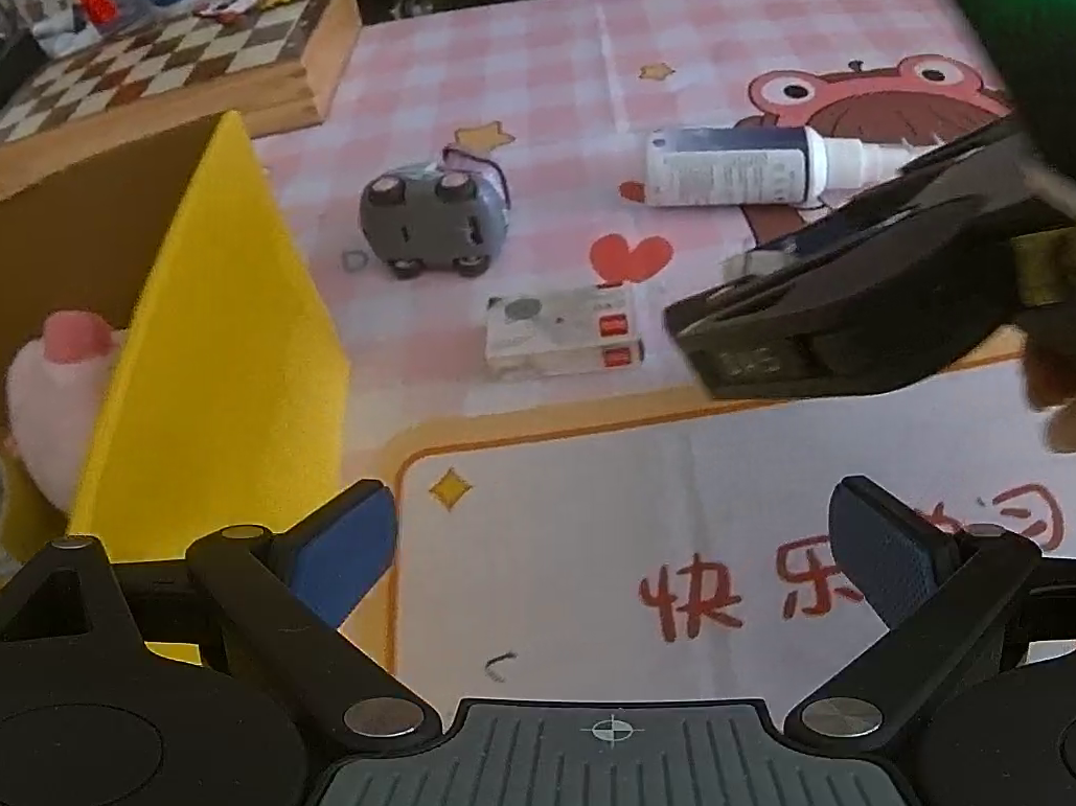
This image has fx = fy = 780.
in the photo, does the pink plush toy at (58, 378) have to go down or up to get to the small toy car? Up.
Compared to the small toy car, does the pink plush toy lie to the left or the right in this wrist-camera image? Left.
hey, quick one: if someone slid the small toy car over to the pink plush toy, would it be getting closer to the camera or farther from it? Closer.
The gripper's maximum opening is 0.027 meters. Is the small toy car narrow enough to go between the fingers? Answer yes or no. No.
